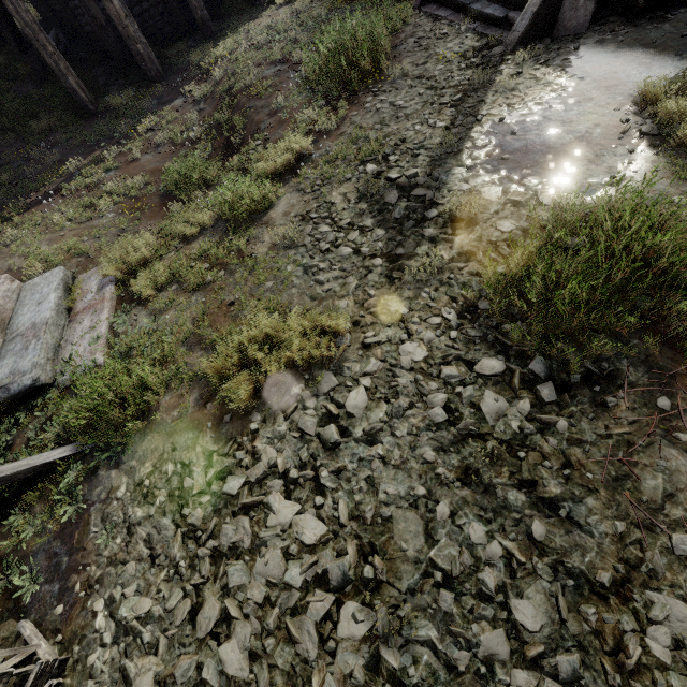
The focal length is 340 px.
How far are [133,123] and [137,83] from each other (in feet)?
8.95

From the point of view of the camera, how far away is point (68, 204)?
8.12m

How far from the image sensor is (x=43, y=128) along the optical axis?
34.8 feet

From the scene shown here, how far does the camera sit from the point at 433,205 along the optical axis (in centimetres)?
441

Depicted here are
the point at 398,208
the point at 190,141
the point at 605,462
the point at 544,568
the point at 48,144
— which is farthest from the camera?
the point at 48,144

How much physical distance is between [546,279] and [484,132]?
10.1 feet

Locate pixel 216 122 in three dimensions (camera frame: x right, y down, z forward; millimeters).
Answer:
(-3200, -5549, 8641)

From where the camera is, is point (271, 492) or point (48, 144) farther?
point (48, 144)

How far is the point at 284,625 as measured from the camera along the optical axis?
2.51 metres

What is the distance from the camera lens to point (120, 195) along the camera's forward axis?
26.3 ft

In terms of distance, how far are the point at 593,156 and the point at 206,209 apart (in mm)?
5598

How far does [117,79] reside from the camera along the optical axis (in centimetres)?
1186

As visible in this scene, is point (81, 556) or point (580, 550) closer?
point (580, 550)

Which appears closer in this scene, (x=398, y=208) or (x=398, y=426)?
(x=398, y=426)

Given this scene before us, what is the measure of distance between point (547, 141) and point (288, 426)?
4831 millimetres

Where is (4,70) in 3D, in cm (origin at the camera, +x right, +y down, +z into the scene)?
(-1323, -1067, 1341)

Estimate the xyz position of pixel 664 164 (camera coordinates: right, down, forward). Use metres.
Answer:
(3.52, -1.96, 3.76)

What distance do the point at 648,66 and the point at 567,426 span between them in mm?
5479

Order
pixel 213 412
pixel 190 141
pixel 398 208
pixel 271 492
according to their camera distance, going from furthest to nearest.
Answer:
pixel 190 141, pixel 398 208, pixel 213 412, pixel 271 492

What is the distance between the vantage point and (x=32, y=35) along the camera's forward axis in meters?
9.19

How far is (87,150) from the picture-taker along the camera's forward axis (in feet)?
31.4

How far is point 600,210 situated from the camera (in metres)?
3.16

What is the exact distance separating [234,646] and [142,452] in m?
2.04
